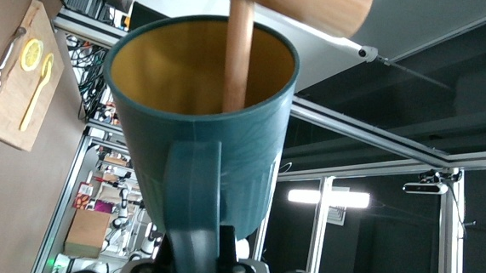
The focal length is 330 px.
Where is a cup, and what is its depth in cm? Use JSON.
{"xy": [205, 162], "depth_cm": 9.9}
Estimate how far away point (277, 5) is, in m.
0.121
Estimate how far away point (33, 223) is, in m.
1.269
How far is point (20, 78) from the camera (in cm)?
59.2
